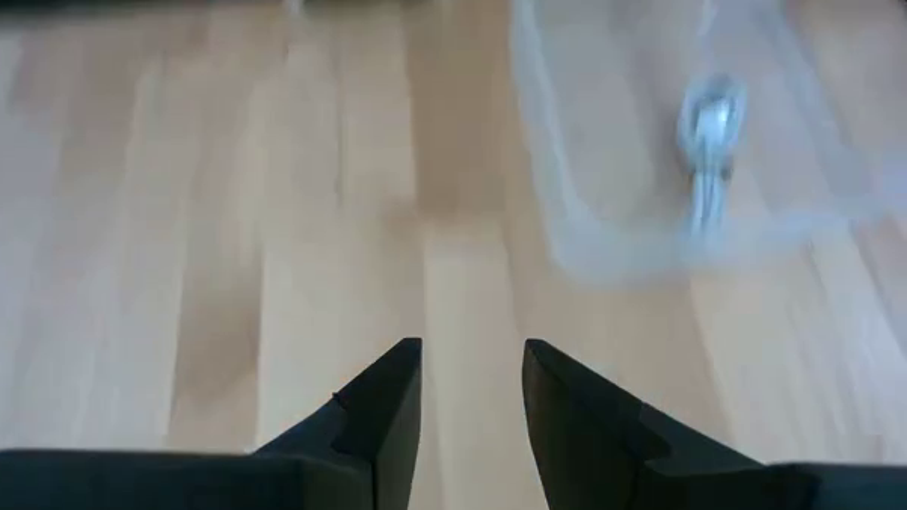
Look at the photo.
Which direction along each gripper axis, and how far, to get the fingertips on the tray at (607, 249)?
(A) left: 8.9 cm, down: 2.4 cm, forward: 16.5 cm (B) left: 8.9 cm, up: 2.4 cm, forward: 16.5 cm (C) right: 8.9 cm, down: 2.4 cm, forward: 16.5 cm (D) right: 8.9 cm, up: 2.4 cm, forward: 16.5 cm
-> (C) right: 8.9 cm, down: 2.4 cm, forward: 16.5 cm
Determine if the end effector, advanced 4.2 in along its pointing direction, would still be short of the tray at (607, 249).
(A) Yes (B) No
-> (A) Yes
